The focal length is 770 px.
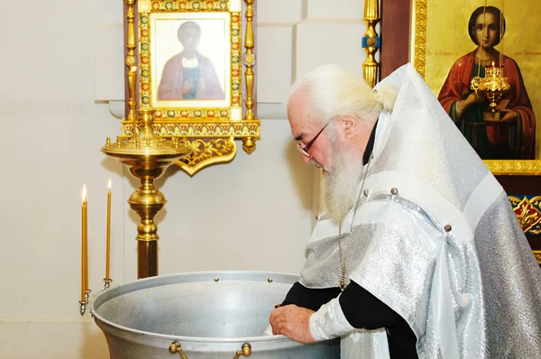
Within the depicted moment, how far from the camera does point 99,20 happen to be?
345cm

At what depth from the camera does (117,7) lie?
136 inches

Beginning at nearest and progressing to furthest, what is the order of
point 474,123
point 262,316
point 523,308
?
point 523,308 < point 262,316 < point 474,123

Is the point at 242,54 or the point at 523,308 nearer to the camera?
the point at 523,308

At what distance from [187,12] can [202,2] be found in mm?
81

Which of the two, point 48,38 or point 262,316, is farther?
point 48,38

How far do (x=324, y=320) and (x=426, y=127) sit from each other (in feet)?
1.78

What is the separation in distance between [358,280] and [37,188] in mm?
2191

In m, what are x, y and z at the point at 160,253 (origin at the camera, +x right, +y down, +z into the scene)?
(-0.51, 0.34, 3.61)

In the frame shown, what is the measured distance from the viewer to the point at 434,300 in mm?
1820

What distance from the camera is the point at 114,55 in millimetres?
3408

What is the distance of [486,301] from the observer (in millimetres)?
1913

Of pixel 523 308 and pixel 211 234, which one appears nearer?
pixel 523 308

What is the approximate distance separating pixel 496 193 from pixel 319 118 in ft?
1.64

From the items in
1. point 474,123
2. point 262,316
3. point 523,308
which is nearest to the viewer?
point 523,308

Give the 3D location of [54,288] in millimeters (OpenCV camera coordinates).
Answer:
(-1014, 510, 3631)

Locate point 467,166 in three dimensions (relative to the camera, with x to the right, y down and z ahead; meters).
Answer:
(0.51, -0.03, 2.00)

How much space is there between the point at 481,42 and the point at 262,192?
3.83 ft

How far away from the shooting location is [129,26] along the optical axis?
3.31 meters

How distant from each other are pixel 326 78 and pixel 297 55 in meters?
1.28

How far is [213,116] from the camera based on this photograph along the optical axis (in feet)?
11.0

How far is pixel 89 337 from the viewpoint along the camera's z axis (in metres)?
3.63

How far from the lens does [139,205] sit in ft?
9.27
